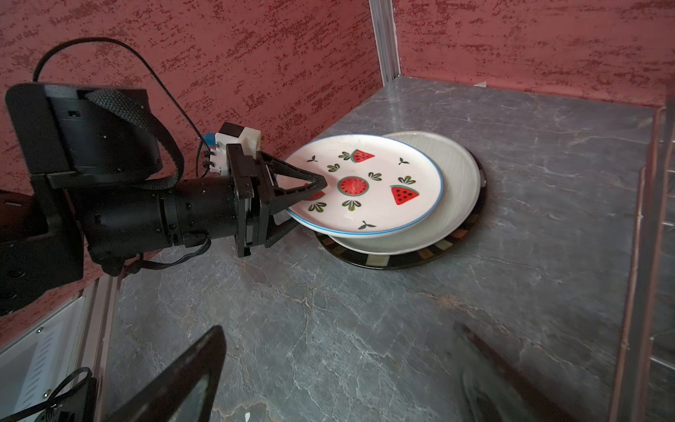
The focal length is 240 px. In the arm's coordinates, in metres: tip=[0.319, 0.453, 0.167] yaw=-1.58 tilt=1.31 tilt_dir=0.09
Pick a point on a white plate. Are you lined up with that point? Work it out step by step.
White plate: pixel (383, 192)
Where the gripper would land if lowered vertically: (393, 410)
Offset right in the picture ≈ 0.032 m (measured in the arm's xy plane; from this camera angle, the point appears left of the landing spot)
Offset up in the picture ≈ 0.182 m
Picture right, in the arm's axes = (cos(yaw), sin(yaw)) = (cos(-1.58), sin(-1.58)) = (-0.009, -1.000)
Picture up, in the arm's axes = (-sin(yaw), cos(yaw)) = (1.000, -0.009)
Move = offset right · picture right + offset up · picture up = 0.032 · (-0.009, -1.000) + 0.182 · (1.000, -0.009) = (0.182, -0.034) m
Target = tip + move = (0.319, 0.453) + (0.182, -0.034) = (0.501, 0.419) m
Length of the move = √(0.182² + (-0.034)²) = 0.185 m
Lined up (within 0.02 m)? 0.185 ≥ 0.02, so no
